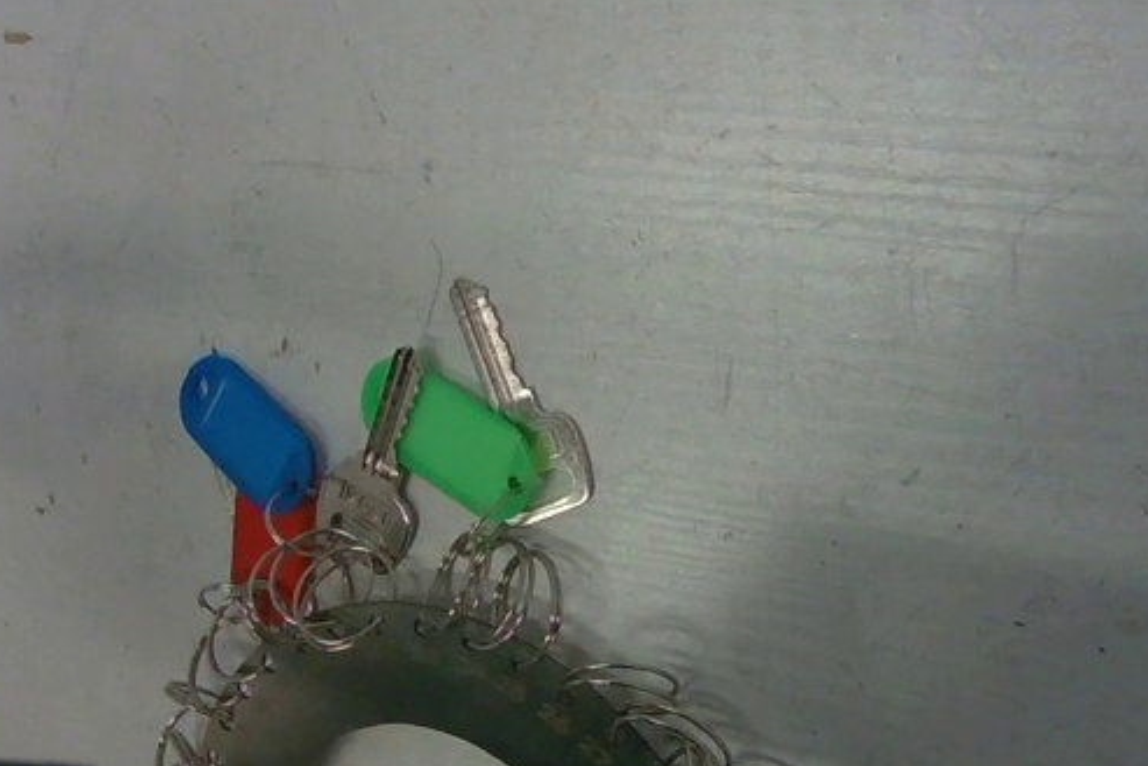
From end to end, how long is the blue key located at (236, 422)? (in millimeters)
40 mm
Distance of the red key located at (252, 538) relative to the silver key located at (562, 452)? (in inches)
3 in
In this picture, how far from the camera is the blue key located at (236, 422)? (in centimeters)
20 cm
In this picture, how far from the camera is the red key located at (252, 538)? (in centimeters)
21 cm
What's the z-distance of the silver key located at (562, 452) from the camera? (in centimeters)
18 cm
